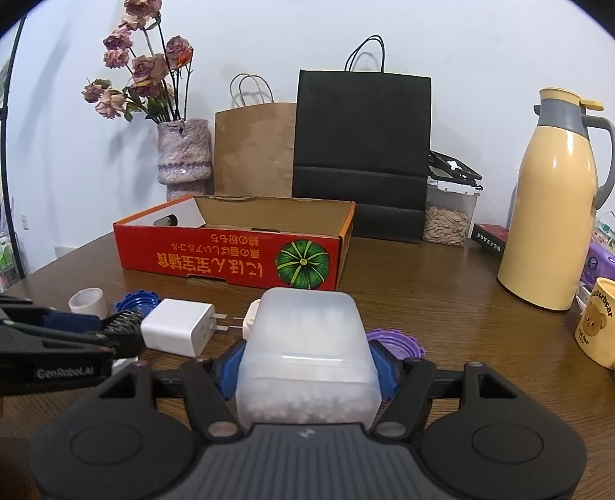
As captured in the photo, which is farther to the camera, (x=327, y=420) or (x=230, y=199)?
(x=230, y=199)

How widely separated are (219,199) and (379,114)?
0.34m

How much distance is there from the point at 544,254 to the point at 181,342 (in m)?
0.42

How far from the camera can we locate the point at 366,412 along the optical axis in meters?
0.10

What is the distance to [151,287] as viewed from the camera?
32.3 centimetres

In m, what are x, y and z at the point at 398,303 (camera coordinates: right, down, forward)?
(0.101, 0.029, 0.311)

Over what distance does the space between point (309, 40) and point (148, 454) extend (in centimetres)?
72.0

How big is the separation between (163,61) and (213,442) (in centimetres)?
63.3

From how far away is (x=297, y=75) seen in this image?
1.721 ft

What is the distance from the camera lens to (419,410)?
6.3 centimetres

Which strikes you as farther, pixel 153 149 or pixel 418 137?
pixel 153 149

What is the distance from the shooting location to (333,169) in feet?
1.64

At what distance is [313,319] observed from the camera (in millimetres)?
140

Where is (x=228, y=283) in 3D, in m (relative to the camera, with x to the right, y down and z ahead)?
(-0.096, 0.007, 0.336)

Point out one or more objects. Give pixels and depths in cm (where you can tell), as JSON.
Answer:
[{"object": "wooden table", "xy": [441, 292], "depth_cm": 33.8}, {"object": "bear mug", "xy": [597, 327]}, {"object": "purple cap", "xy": [399, 342], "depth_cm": 21.2}, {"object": "yellow thermos", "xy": [554, 200]}, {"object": "flower vase", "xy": [184, 153], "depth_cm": 53.9}, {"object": "seed jar", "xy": [447, 219], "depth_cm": 49.5}]

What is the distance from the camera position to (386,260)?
0.43 metres

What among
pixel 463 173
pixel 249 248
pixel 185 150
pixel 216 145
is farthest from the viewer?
pixel 216 145

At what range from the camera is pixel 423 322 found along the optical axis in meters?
0.28
